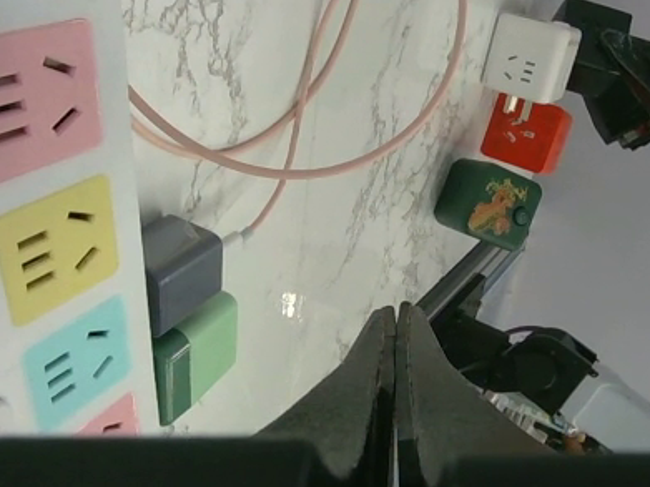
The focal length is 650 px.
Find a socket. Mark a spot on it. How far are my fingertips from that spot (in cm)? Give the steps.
Where the fingertips would meet: pixel (394, 313), depth ≈ 14.9 cm
Socket: pixel (54, 245), depth ≈ 17.0 cm
Forward = object depth - fingertip depth = 17.0 - 14.9 = 2.1 cm
Right of the fingertips ≈ -9.0 cm
Down from the fingertips ≈ -1.5 cm
Total distance = sqrt(forward^2 + right^2 + down^2) = sqrt(2.1^2 + (-9.0)^2 + (-1.5)^2) = 9.4 cm
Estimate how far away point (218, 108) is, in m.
0.26
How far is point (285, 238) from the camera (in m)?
0.34
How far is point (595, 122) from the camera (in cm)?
58.0
